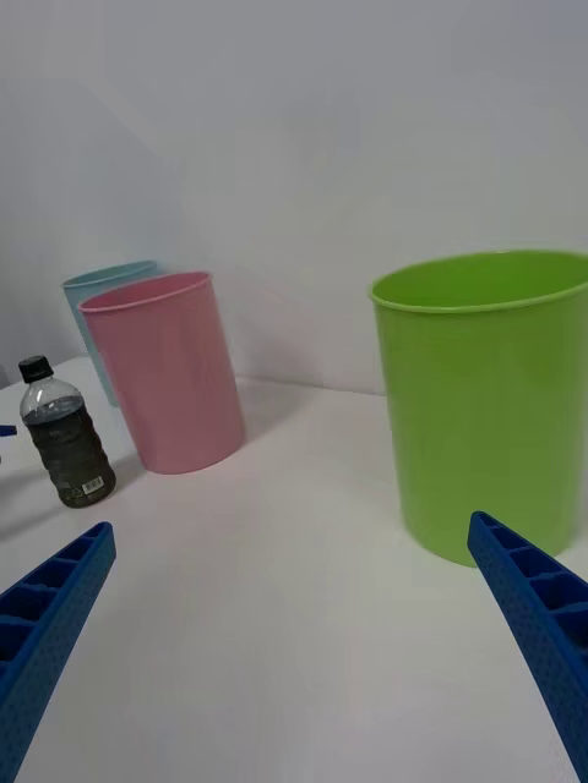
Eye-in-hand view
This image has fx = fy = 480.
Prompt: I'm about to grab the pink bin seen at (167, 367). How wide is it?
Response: 13.7cm.

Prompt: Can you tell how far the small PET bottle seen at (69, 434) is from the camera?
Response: 51.2cm.

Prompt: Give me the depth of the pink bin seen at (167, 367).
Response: 51.9cm.

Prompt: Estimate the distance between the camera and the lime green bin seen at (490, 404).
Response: 30.1cm.

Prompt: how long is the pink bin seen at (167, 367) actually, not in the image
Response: 26.0cm.

